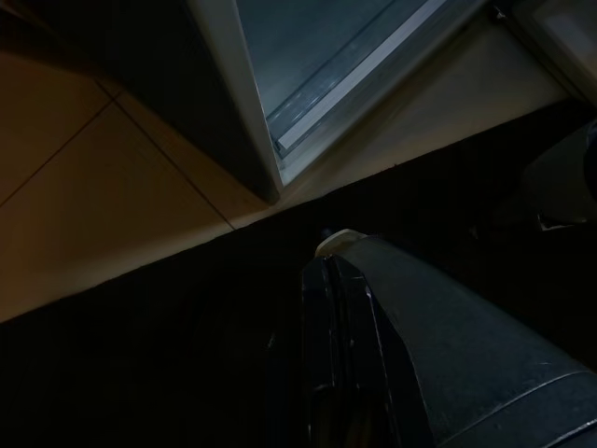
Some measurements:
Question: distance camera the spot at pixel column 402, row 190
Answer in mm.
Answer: 643 mm

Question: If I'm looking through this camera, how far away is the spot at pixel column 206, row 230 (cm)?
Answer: 65.0 cm

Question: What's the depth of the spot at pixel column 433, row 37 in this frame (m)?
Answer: 0.550 m

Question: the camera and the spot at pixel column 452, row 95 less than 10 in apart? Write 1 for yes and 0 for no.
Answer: 0

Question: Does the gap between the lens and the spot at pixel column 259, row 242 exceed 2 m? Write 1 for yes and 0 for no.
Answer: 0

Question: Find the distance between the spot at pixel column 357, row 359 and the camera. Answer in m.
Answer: 0.069 m

